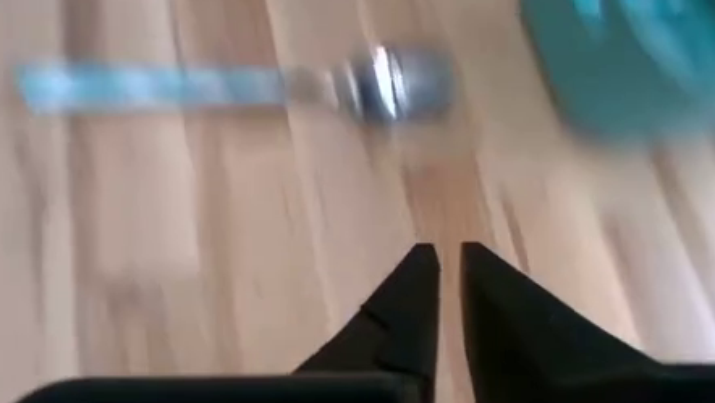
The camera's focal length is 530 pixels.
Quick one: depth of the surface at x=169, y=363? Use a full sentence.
Judging by eye, the surface at x=169, y=363 is 19.9 cm from the camera.
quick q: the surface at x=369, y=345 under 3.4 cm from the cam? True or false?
False
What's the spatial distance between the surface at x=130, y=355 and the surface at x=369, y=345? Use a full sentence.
The direct distance between the surface at x=130, y=355 and the surface at x=369, y=345 works out to 16.1 cm.
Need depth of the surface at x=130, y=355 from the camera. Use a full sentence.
The camera is separated from the surface at x=130, y=355 by 19.8 cm.
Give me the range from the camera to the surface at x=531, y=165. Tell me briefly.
The surface at x=531, y=165 sits 24.9 cm from the camera.
